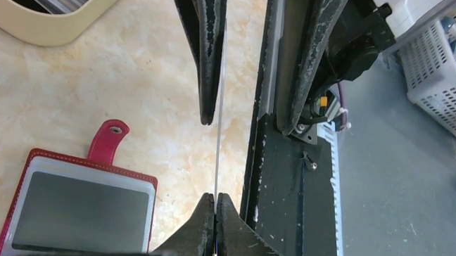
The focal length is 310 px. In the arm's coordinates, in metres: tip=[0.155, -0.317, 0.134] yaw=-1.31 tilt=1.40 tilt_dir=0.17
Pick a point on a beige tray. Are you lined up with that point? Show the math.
Beige tray: pixel (46, 29)
Where the gripper would land, going straight down: (147, 252)
Error right in the image: about -0.117 m
Error up in the image: about 0.167 m
Image right, in the arm's axes = (cos(yaw), sin(yaw)) = (cos(-1.31), sin(-1.31)) = (0.258, -0.966)
Image up, in the arm's axes = (-sin(yaw), cos(yaw)) = (0.966, 0.258)
Move = error right * image right + error up * image up = -0.117 * (0.258, -0.966) + 0.167 * (0.966, 0.258) = (0.131, 0.156) m
New position = tip + move = (0.155, -0.317) + (0.131, 0.156) = (0.286, -0.161) m
Length of the move = sqrt(0.131^2 + 0.156^2) = 0.204 m
Lined up (within 0.02 m)? 0.204 >= 0.02, so no
